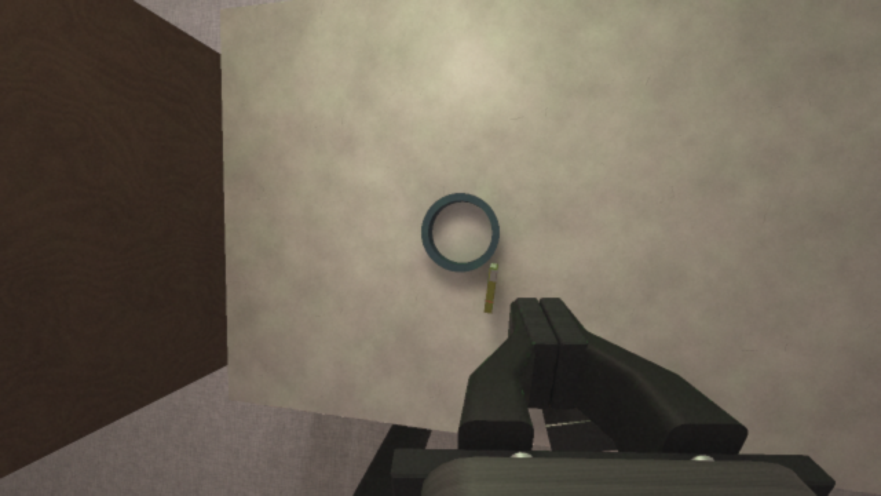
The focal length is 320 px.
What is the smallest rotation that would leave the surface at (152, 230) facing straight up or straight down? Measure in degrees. 90 deg
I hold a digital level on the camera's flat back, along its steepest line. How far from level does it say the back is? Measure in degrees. 11 deg
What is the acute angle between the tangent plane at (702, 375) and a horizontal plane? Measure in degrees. 0 deg
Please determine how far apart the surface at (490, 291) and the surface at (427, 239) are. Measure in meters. 0.10m
